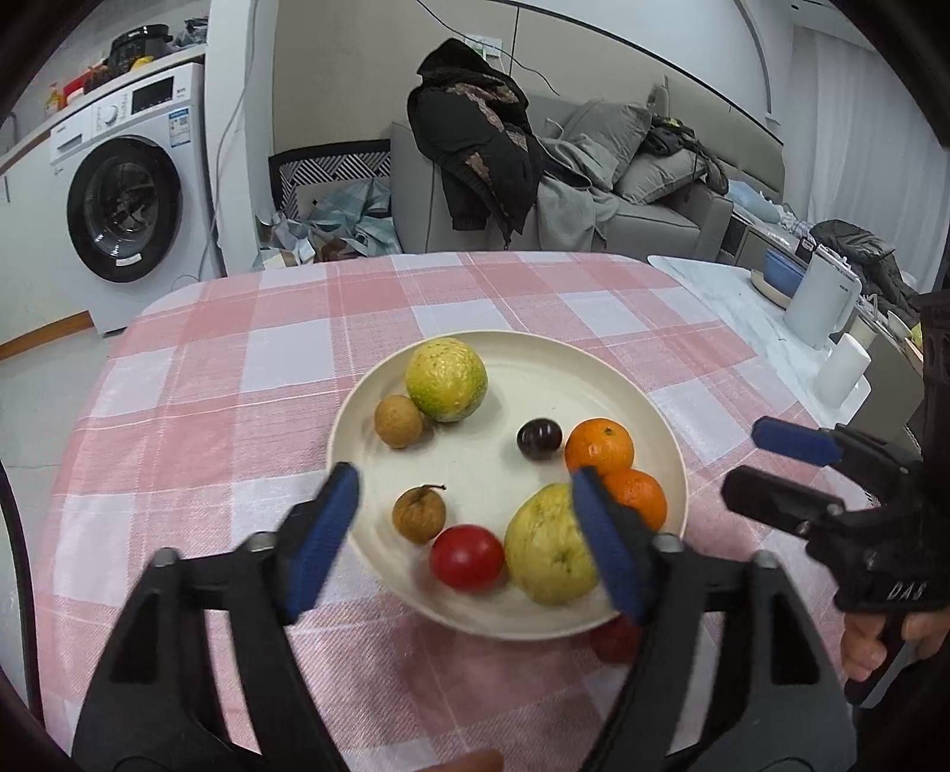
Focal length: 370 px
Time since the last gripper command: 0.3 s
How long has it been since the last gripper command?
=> It has been 0.3 s since the last gripper command.
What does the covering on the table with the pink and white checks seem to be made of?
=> Fabric
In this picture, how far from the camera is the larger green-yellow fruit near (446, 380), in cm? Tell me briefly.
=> 20.1 cm, roughly.
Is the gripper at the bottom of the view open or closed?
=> The gripper is open.
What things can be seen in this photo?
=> A plate of assorted fruit on a checked tablecloth, two grippers, a washing machine, a sofa with cushions and a dark jacket, and a side surface with a kettle.
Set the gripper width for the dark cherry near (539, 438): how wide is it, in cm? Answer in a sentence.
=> I'd say 2.7 cm.
